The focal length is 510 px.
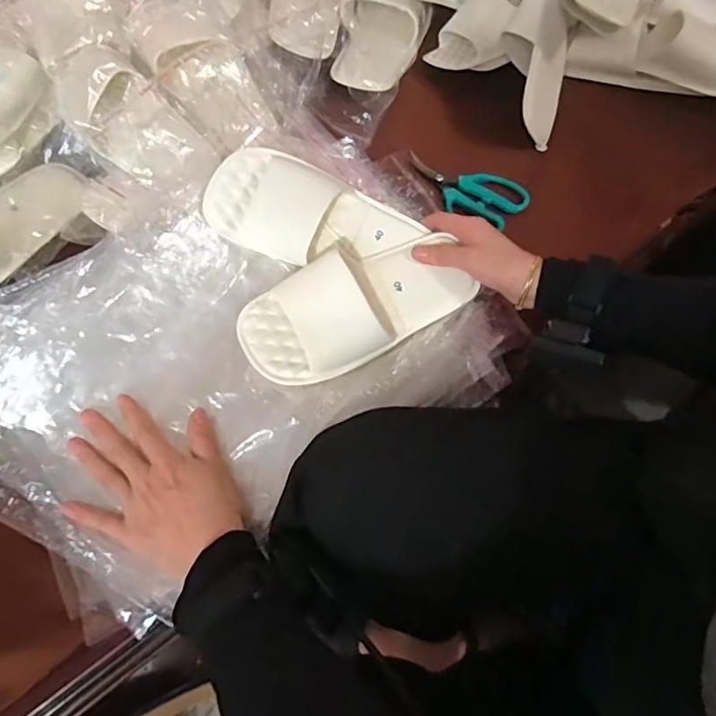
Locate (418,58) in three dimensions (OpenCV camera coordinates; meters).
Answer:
(0.084, -0.420, 0.668)

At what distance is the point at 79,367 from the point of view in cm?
45.7

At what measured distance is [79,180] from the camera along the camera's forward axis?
0.59 meters

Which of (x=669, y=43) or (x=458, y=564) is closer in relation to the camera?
(x=458, y=564)

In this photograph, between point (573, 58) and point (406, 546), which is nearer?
point (406, 546)

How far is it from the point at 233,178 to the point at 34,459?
29.9 centimetres

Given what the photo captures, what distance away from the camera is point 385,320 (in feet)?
1.60

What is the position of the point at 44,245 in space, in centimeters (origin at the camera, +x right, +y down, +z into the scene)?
(-34.2, -12.5, 55.3)

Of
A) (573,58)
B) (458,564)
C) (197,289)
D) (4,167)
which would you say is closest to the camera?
(458,564)

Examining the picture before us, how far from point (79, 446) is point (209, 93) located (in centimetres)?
36.2

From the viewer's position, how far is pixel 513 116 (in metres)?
0.66

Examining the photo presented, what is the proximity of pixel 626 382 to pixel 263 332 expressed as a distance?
0.31 meters

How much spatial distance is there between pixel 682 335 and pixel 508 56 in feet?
1.44

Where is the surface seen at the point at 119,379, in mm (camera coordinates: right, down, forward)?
(-216, 17, 474)

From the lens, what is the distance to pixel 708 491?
1.236ft

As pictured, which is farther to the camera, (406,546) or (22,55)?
(22,55)

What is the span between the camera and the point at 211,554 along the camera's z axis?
0.37 m

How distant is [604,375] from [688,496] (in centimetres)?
10.2

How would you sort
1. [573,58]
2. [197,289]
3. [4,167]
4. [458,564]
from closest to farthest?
[458,564], [197,289], [4,167], [573,58]

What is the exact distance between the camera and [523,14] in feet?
1.87

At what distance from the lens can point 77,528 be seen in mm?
428

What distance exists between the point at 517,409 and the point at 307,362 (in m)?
0.19

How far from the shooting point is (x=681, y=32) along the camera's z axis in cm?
58.2
